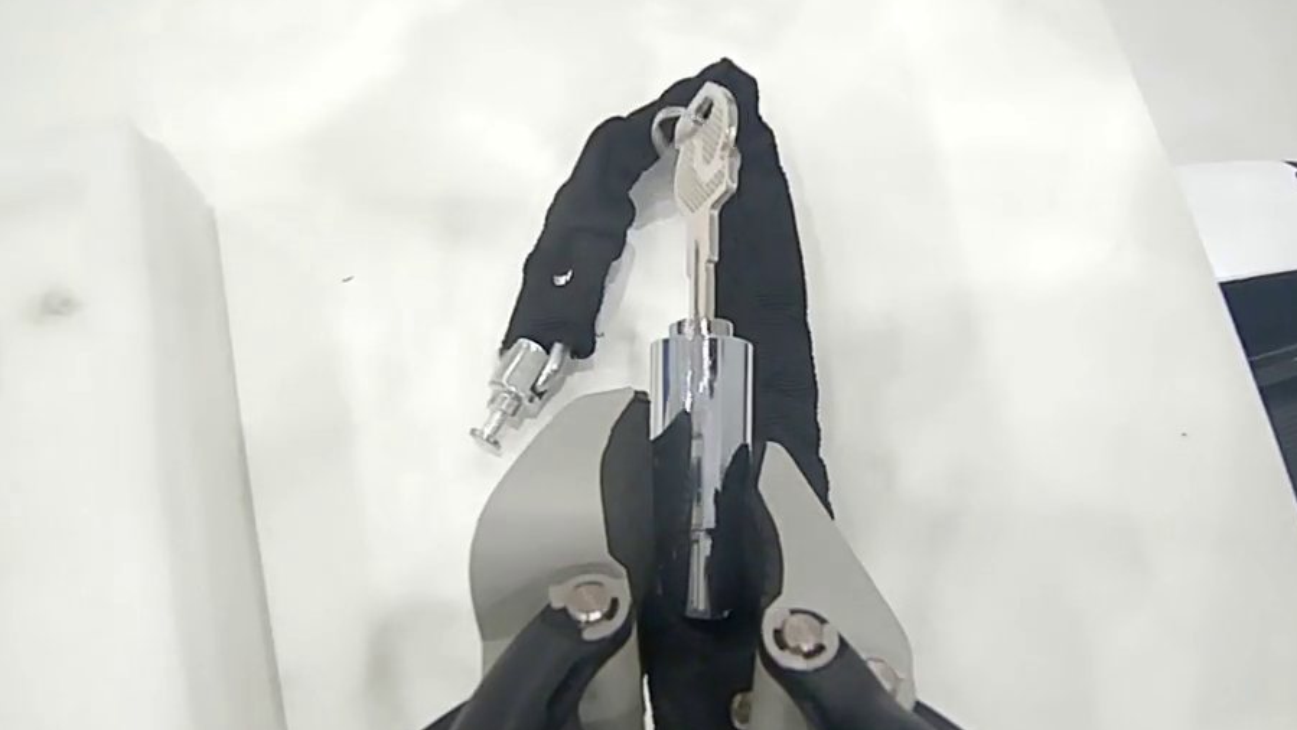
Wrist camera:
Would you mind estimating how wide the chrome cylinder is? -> 0.016 meters.
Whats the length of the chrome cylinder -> 0.052 meters.
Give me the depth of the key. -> 0.131 meters.
